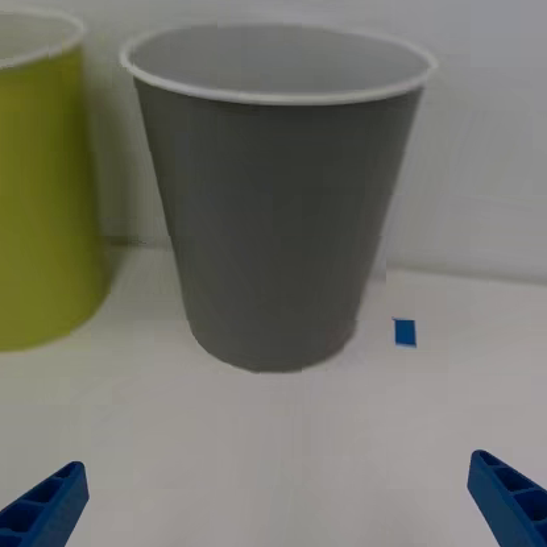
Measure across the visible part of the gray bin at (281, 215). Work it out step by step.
Actual size ≈ 27.9 cm
Opposite edges: (278, 24), (278, 372)
Apparent size = 372 - 24 = 348 px
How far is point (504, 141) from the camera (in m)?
0.46
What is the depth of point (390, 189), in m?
0.36
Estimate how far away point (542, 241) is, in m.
0.52
